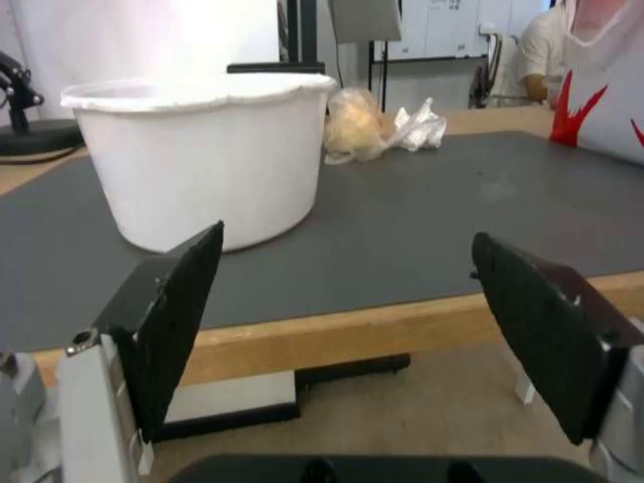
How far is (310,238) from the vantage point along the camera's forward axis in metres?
0.284

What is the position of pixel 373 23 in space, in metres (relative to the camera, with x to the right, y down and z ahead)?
(0.299, -0.946, 1.858)

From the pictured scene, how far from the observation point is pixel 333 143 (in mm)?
460

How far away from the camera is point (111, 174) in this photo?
0.244 m

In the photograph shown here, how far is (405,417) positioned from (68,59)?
1.213 metres

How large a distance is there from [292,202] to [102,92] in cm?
19.3

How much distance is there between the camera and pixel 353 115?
17.87 inches

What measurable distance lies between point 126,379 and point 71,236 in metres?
0.278

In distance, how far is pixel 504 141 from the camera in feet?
1.786

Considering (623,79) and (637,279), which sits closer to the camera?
(637,279)

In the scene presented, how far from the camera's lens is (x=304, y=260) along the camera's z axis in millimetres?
257

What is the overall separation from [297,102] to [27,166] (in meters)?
0.489

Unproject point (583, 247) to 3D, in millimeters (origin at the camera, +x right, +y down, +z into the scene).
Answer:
(213, 3, 261)

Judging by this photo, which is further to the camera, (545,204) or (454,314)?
(545,204)

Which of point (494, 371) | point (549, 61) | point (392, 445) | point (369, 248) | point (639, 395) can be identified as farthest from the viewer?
point (549, 61)

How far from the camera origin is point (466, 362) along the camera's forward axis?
1.308 meters

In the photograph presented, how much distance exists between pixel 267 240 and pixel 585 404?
0.233 meters

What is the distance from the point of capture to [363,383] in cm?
123.7

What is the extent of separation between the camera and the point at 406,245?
10.69 inches

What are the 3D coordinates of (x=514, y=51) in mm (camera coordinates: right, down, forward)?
(1322, -985, 2209)

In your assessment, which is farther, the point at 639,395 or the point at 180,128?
the point at 180,128

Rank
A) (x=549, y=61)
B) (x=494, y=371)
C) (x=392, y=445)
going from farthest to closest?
1. (x=549, y=61)
2. (x=494, y=371)
3. (x=392, y=445)
